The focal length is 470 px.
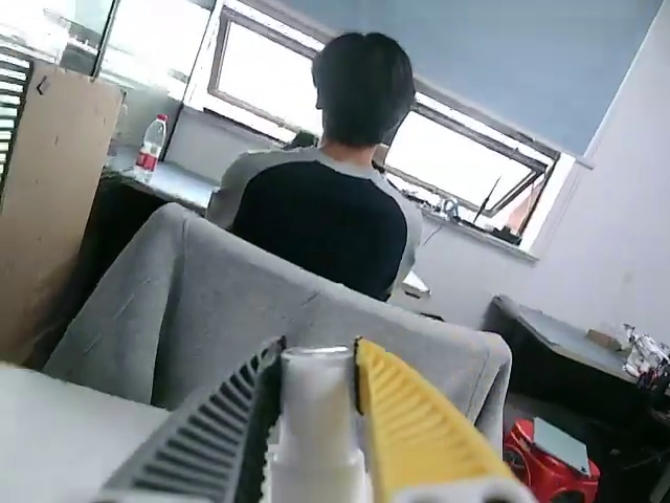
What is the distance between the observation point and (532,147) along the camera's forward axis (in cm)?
215.0

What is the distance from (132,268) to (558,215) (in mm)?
2027

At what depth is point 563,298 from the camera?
220.8 cm

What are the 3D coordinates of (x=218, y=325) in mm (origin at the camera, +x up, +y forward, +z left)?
(-82, 523, 132)

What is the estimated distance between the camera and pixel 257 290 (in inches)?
20.18

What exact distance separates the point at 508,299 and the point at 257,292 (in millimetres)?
1885

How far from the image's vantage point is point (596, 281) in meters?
2.197

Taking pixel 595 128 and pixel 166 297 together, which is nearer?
pixel 166 297

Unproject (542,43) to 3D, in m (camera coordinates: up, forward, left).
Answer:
(0.833, 1.898, -0.822)

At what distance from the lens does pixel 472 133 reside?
214.3cm

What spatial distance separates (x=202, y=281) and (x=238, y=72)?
1.740 metres

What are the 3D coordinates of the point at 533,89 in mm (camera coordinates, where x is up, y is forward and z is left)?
(661, 1936, -800)

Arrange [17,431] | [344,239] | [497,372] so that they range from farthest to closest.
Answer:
[344,239], [497,372], [17,431]

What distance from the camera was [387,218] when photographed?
0.760m

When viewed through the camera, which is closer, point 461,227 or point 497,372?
point 497,372

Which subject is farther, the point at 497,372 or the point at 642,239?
the point at 642,239

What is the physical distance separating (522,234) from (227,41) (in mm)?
1562

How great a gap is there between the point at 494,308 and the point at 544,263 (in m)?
0.307

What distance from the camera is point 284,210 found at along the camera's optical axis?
0.740 meters

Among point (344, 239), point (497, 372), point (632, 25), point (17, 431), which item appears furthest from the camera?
point (632, 25)

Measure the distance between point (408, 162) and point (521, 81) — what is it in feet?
1.850

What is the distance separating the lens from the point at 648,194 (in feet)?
6.948

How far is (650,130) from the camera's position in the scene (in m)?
2.060
